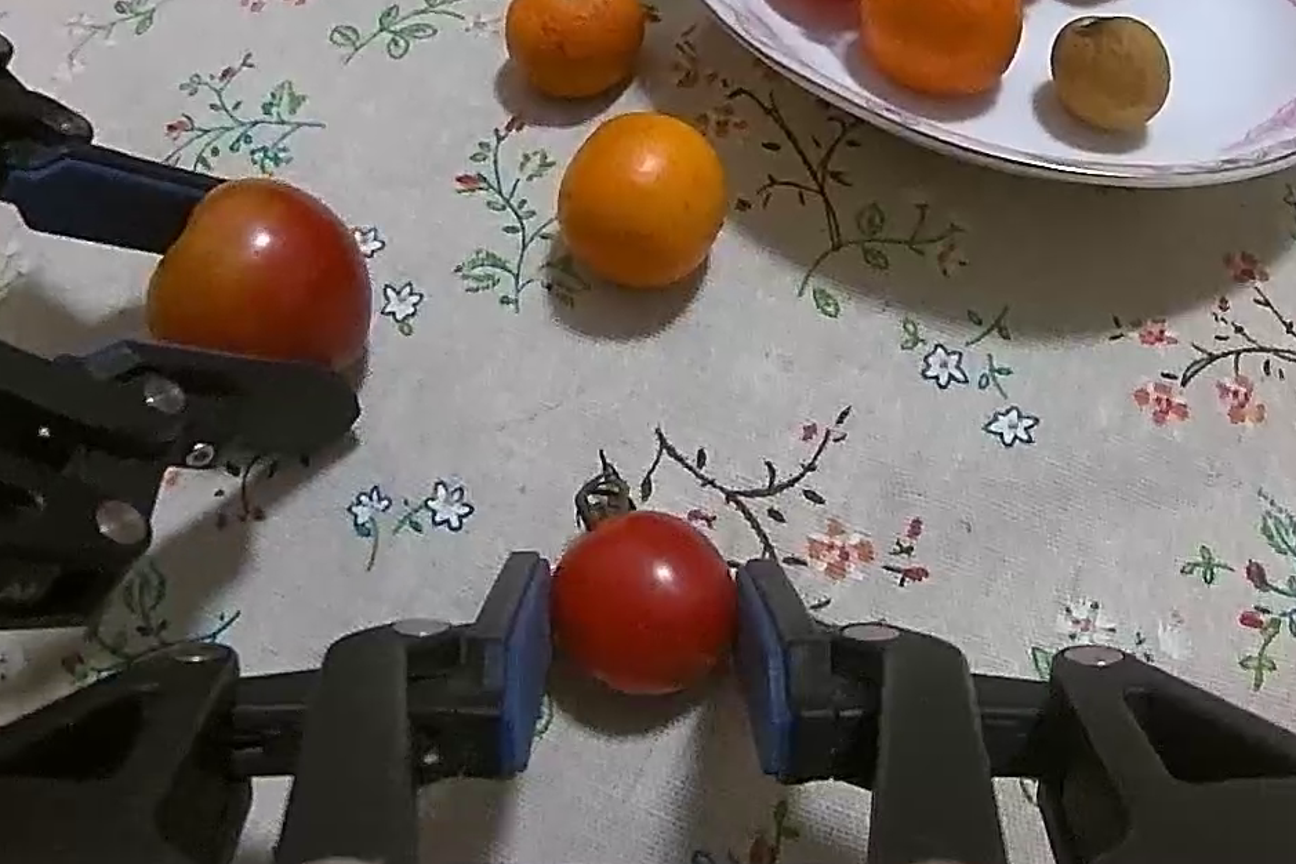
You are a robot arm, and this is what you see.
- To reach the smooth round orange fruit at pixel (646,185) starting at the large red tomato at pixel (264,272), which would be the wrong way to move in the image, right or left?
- left
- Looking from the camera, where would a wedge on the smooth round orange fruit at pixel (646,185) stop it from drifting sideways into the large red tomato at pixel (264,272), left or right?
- left
